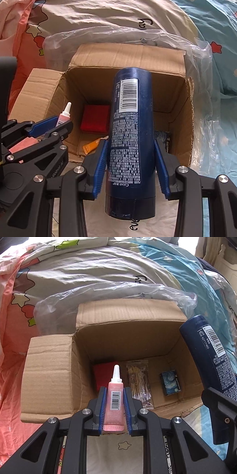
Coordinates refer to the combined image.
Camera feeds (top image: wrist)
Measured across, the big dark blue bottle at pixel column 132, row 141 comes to 0.037 m.
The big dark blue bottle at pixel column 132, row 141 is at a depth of 0.098 m.
